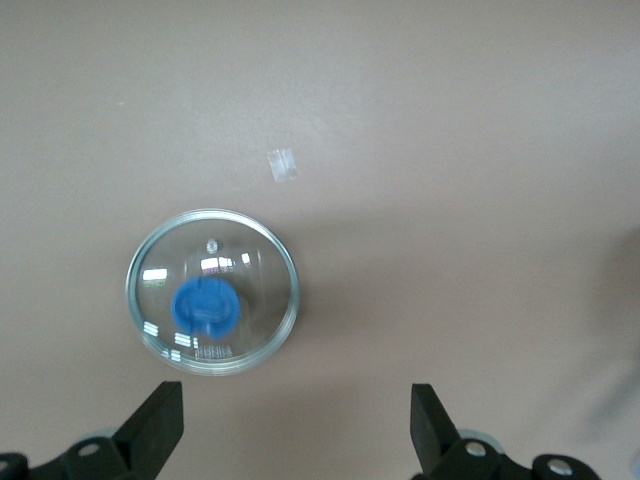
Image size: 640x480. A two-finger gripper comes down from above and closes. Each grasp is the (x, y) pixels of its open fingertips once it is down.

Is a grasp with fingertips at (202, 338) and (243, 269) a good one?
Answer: Yes

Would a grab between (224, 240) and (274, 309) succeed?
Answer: No

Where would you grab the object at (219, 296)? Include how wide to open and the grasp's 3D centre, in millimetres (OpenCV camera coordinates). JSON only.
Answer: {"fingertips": [[171, 279], [248, 316]], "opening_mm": 83, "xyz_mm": [-110, 53, 381]}

